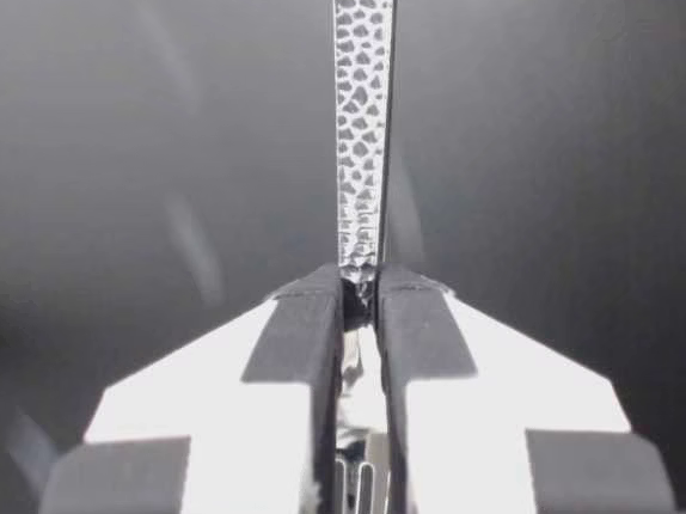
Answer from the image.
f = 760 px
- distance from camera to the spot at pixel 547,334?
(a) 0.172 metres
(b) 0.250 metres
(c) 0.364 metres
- (b)
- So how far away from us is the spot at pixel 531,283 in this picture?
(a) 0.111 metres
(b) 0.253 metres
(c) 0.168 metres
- (b)
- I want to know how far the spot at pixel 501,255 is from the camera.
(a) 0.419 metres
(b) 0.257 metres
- (b)
